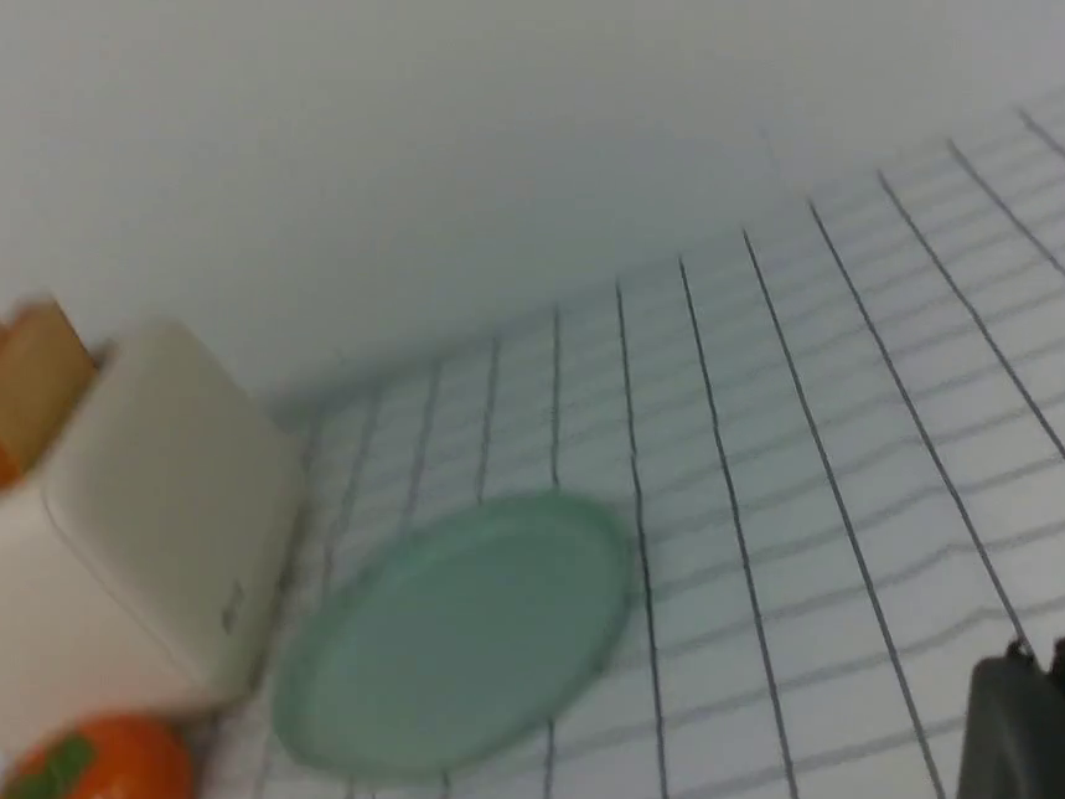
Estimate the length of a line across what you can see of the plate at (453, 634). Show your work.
Actual size: about 18.6 cm
Edges: (274, 722), (633, 561)
Size in the image = sqrt((633 - 274)^2 + (722 - 561)^2) = 393 px
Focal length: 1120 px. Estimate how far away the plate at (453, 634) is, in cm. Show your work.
Depth = focal length * actual size / size in the image = 1120 * 18.6 / 393 = 53.0 cm
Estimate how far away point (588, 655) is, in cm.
49.0
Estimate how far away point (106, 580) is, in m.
0.499
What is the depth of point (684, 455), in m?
0.587
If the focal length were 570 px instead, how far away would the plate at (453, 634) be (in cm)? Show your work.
Depth = focal length * actual size / size in the image = 570 * 18.6 / 393 = 27.0 cm
